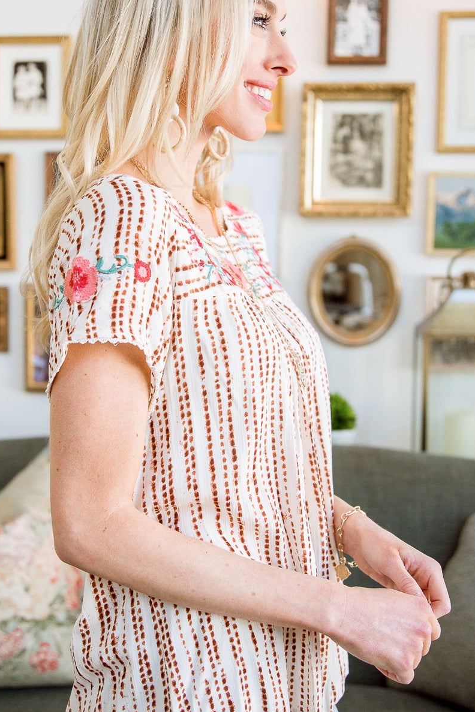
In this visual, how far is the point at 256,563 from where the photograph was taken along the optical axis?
721 millimetres

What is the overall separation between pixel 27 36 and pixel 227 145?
1431 millimetres

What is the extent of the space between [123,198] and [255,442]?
0.27m

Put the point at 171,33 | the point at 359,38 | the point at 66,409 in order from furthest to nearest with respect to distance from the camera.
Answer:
the point at 359,38
the point at 171,33
the point at 66,409

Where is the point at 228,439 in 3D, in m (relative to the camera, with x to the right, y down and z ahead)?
(-0.01, 0.08, 0.76)

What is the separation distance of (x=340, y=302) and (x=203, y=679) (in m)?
1.68

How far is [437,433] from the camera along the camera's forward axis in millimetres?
2164

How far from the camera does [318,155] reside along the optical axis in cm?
230

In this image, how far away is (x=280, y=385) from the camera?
32.5 inches

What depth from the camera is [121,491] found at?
689 mm

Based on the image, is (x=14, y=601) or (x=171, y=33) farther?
(x=14, y=601)

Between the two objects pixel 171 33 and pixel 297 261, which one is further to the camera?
pixel 297 261

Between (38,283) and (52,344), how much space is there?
21 cm

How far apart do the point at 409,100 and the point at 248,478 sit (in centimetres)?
176

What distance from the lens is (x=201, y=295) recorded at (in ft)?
2.52

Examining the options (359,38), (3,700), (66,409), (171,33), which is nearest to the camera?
(66,409)

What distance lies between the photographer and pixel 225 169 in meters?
1.21

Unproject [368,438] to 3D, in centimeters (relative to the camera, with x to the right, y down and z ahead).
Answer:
(39, 25, 233)

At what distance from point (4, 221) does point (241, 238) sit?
1526 millimetres

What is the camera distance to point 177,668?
0.74m

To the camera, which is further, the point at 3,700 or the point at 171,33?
the point at 3,700

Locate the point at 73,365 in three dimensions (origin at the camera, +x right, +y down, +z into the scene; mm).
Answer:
(-147, 9, 697)

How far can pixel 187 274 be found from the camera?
0.76 meters
